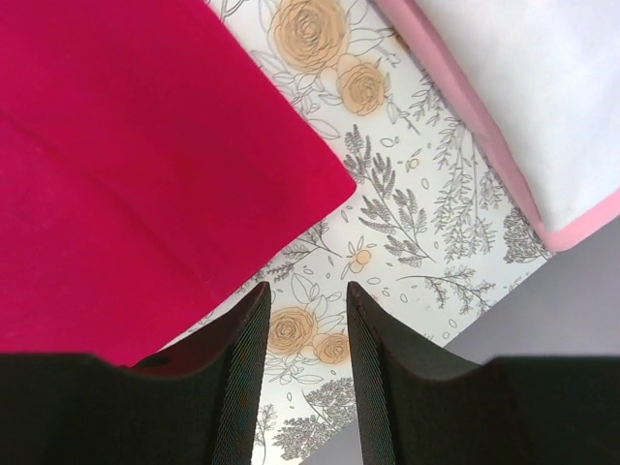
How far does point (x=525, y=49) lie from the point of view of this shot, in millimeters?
I'd say 177 mm.
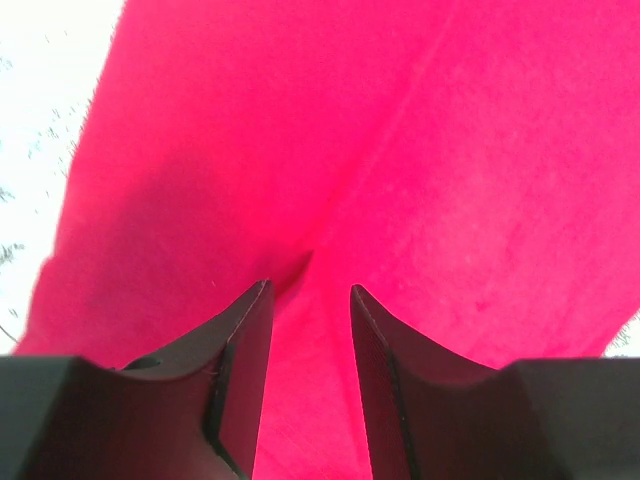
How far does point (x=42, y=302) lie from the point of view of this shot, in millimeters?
I'd say 174 mm.
